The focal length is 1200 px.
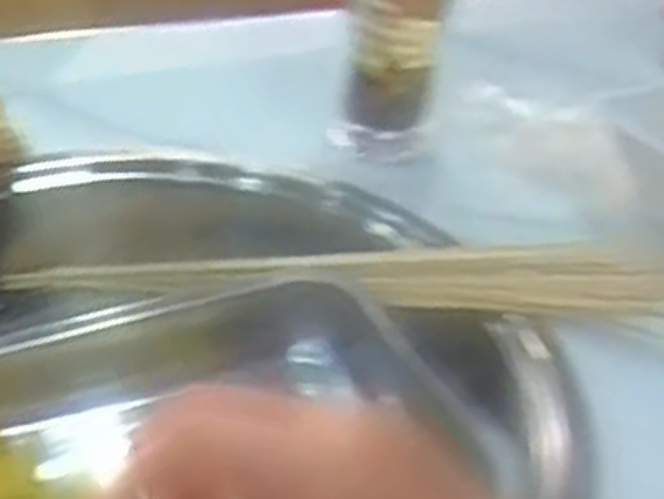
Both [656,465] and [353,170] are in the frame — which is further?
[353,170]

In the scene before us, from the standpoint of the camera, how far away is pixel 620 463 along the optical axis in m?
0.553

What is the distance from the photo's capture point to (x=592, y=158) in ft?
2.472

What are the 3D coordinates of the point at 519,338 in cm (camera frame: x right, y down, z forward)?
(9.4, 4.5, 62.3)

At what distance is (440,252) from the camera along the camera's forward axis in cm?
65.5

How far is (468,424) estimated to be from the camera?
1.929ft

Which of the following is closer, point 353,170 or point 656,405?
point 656,405

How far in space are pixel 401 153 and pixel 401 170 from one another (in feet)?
0.043

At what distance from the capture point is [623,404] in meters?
0.581

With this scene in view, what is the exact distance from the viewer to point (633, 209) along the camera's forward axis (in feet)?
2.430

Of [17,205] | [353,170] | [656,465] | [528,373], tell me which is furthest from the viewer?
[353,170]

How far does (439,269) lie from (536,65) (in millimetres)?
412

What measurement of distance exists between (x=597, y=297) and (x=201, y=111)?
0.285 m

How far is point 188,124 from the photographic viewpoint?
2.569 feet

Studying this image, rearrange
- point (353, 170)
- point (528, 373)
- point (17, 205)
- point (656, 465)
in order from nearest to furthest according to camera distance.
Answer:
1. point (656, 465)
2. point (528, 373)
3. point (17, 205)
4. point (353, 170)

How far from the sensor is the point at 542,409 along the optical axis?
58.9cm

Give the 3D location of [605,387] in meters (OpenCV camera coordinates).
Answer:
(0.129, 0.066, 0.589)

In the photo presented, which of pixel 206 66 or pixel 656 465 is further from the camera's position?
pixel 206 66

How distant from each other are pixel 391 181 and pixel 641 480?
0.867 ft

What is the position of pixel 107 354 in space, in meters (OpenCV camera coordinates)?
(-0.124, 0.059, 0.659)

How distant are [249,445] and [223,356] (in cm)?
34.5

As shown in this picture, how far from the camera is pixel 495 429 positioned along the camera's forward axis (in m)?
0.583

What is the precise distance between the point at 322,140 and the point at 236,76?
0.224ft
